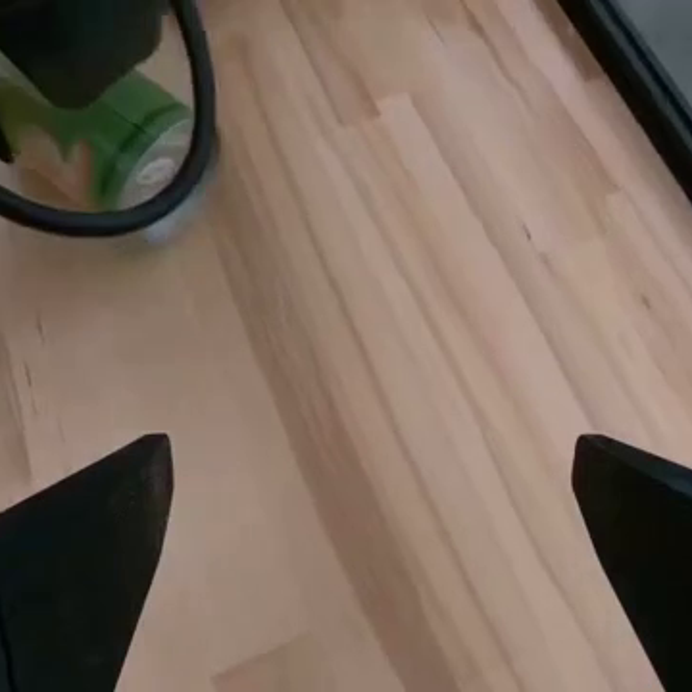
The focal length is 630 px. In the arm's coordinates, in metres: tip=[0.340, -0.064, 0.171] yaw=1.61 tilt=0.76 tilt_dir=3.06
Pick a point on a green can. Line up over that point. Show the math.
Green can: at (108, 147)
Going straight down, the gripper lands at: (302, 550)
Offset right in the image ≈ -0.090 m
Offset up in the image ≈ 0.156 m
Image right, in the arm's axes = (cos(yaw), sin(yaw)) = (cos(1.61), sin(1.61)) = (-0.039, 0.999)
Image up, in the arm's axes = (-sin(yaw), cos(yaw)) = (-0.999, -0.039)
Move = offset right × image right + offset up × image up = -0.090 × (-0.039, 0.999) + 0.156 × (-0.999, -0.039) = (-0.152, -0.096) m
Target = tip + move = (0.340, -0.064) + (-0.152, -0.096) = (0.188, -0.160) m
Distance to move = √((-0.152)² + (-0.096)²) = 0.180 m
Lined up to begin with (within 0.02 m)? 0.180 ≥ 0.02, so no
